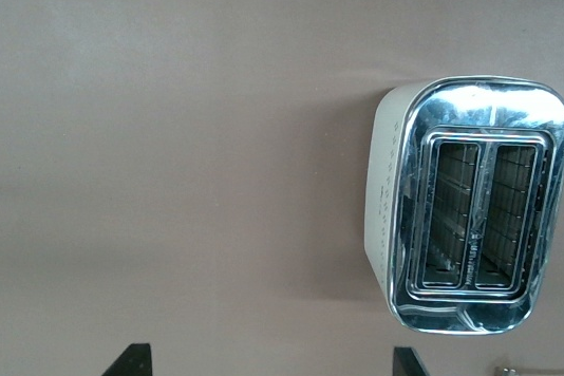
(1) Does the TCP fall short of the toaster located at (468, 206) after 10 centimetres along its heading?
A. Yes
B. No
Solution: A
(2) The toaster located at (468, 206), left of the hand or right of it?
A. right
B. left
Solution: A
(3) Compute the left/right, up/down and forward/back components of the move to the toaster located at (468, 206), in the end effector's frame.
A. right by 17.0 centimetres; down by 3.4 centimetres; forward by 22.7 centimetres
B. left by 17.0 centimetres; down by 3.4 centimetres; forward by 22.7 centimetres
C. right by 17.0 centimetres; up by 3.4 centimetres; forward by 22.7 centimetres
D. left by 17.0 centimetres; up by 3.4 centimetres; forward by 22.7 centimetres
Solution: C
